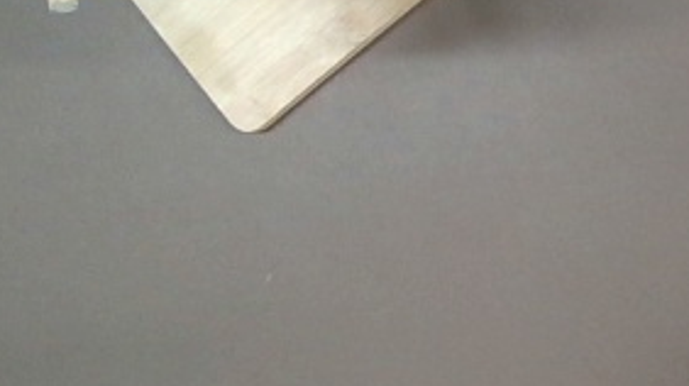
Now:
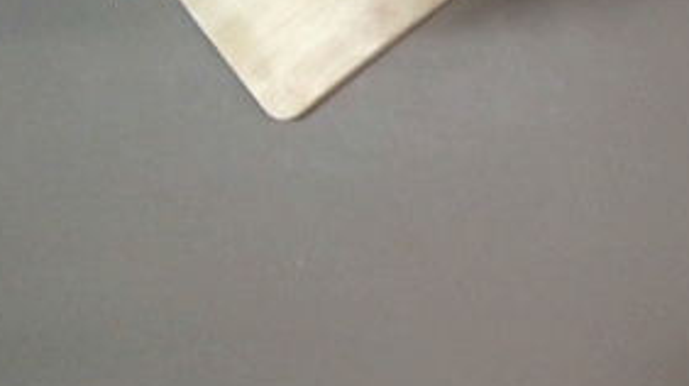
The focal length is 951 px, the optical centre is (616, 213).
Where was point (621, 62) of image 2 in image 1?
[592, 68]
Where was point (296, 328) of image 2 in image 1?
[267, 344]
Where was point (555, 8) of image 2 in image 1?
[524, 14]
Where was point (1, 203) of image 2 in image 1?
out of view
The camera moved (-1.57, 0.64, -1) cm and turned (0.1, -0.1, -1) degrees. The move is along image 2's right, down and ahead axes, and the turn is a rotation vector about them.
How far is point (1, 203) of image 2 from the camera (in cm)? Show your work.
Match in image 1: out of view, so can't triangulate
Depth by eye ≈ 60.8 cm
